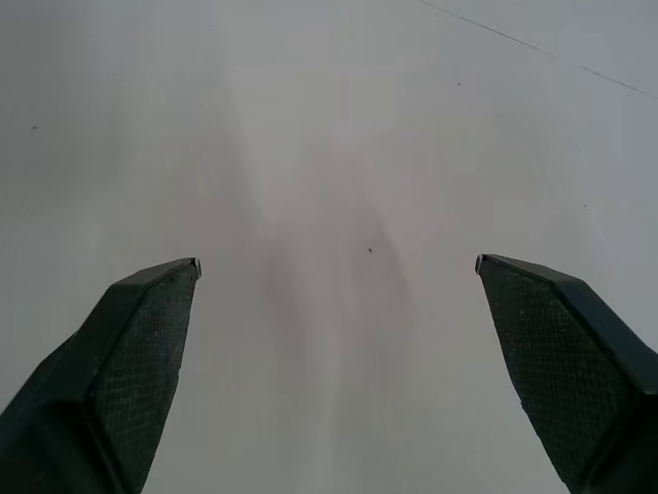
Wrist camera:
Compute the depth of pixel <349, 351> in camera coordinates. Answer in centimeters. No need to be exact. ~14 centimeters.
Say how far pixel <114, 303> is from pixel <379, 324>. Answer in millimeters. ~96 millimeters.
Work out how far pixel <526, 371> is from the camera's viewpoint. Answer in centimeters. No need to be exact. ~8 centimeters.
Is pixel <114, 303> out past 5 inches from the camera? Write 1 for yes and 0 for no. 0
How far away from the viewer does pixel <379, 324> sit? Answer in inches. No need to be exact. ~6 inches.
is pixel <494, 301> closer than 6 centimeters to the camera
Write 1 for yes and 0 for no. 0
